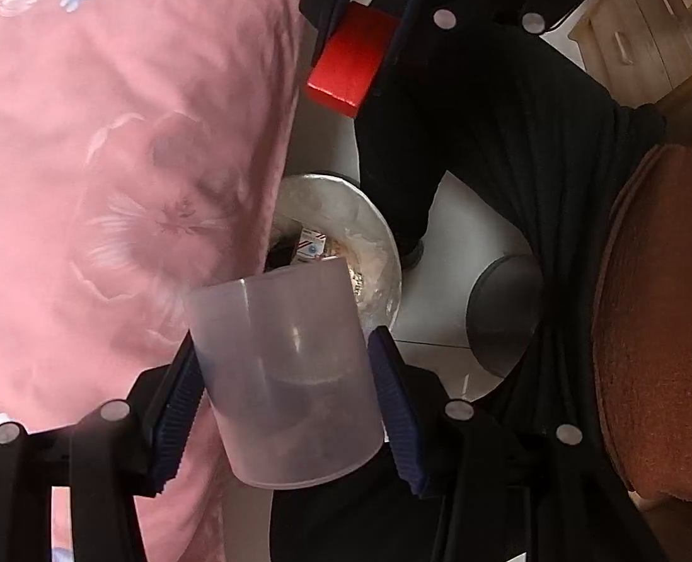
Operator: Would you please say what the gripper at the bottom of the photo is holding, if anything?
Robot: It is holding a translucent plastic cup between its two jaws.
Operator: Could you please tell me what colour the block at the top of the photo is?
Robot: The block at the top is bright red.
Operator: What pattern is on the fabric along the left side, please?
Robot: A large flower print
Operator: How far does the camera sit from the translucent plastic cup at <287, 378>? No need to be exact.
Robot: around 3 inches
